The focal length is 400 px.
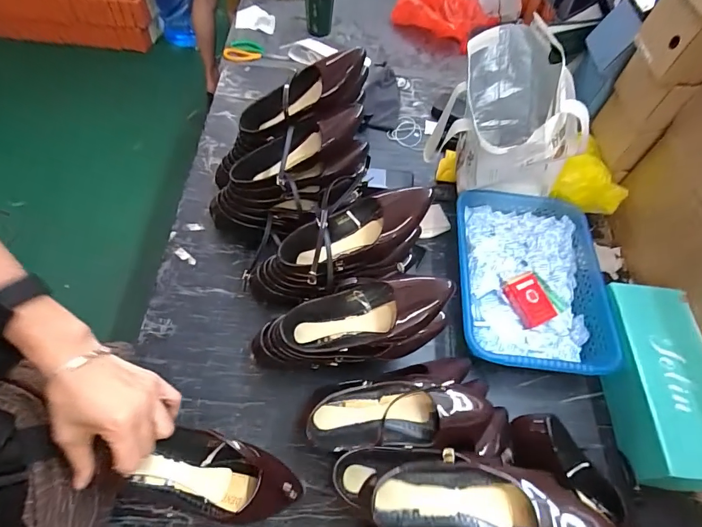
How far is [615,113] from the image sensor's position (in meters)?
0.771

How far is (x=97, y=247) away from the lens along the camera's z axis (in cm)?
206.6

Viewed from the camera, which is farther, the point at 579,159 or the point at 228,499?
the point at 579,159

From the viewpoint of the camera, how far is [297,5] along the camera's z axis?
4.146 feet

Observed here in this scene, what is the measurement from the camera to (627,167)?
0.780 metres

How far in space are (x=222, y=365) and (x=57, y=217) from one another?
6.331ft

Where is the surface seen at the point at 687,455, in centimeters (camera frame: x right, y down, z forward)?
(44.1, 25.1, 52.6)

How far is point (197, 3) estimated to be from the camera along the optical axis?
6.080ft

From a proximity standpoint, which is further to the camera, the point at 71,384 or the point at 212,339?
the point at 212,339

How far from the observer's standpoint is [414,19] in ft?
3.825

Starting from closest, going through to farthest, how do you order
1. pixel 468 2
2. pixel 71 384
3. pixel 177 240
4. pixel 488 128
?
1. pixel 71 384
2. pixel 177 240
3. pixel 488 128
4. pixel 468 2

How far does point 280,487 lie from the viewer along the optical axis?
0.463 meters

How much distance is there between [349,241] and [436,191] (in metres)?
0.305

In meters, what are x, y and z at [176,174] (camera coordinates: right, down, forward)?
(-0.853, -0.435, 1.966)

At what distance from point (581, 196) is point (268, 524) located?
0.769 m

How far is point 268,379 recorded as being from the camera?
619 mm

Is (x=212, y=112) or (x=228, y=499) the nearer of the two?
(x=228, y=499)

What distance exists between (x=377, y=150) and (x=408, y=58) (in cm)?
42.4

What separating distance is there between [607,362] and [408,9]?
3.452 ft

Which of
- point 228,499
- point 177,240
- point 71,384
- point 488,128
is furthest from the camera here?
point 488,128

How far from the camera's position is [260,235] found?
0.754 meters

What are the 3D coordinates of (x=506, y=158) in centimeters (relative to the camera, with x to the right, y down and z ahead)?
(24.1, -16.3, 62.3)

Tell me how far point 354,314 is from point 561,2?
990mm
